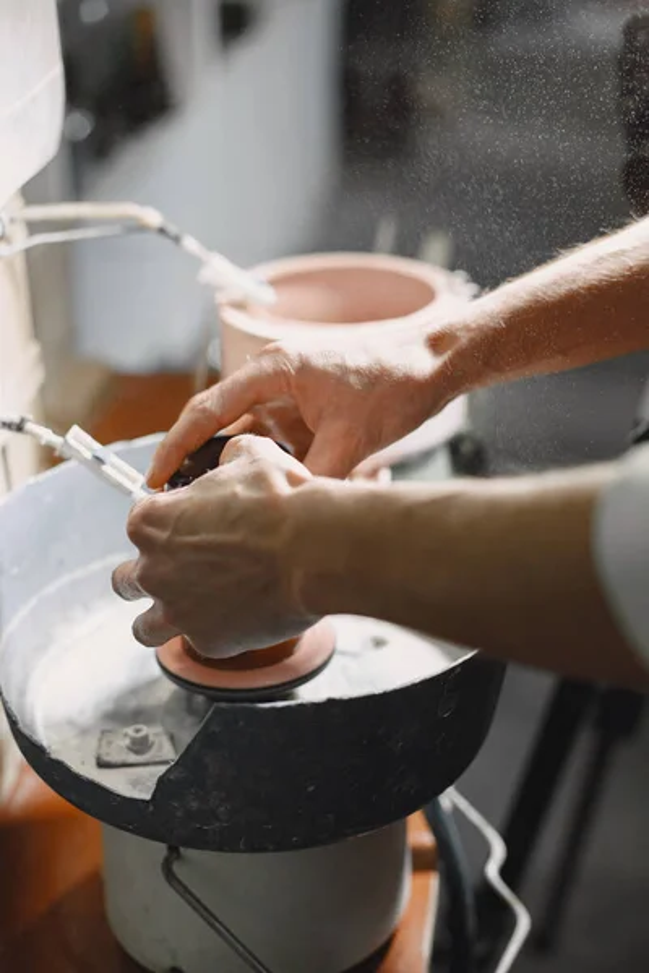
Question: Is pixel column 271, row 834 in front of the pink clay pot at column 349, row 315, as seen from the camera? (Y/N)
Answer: Y

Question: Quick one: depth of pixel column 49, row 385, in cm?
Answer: Roughly 92.7 cm

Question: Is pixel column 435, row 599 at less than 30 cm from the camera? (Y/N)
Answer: N

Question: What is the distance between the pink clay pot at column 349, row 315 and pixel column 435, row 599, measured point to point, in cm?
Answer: Roughly 45.7 cm

